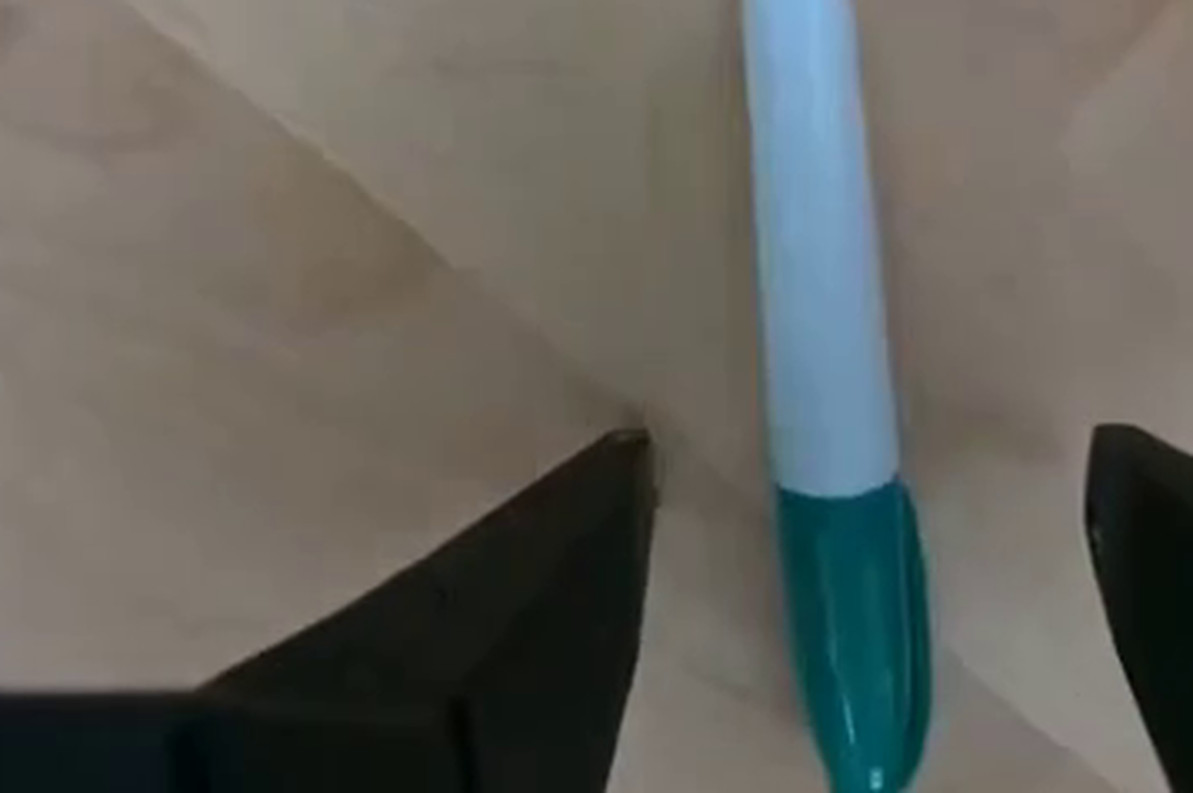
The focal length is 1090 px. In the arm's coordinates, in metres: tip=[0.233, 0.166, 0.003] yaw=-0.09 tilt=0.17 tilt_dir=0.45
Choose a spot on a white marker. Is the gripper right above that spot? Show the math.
White marker: pixel (811, 211)
Going straight down, the gripper lands at: (855, 463)
Offset right in the picture ≈ -0.004 m
Offset up in the picture ≈ 0.026 m
Picture right, in the arm's axes = (cos(yaw), sin(yaw)) = (cos(-0.09), sin(-0.09)) = (0.996, -0.090)
Picture up, in the arm's axes = (-sin(yaw), cos(yaw)) = (0.090, 0.996)
Move = offset right × picture right + offset up × picture up = -0.004 × (0.996, -0.090) + 0.026 × (0.090, 0.996) = (-0.002, 0.026) m
Goal = tip + move = (0.233, 0.166) + (-0.002, 0.026) = (0.231, 0.192) m
Distance to move = √((-0.002)² + 0.026²) = 0.026 m
Lined up (within 0.02 m)? 0.026 ≥ 0.02, so no
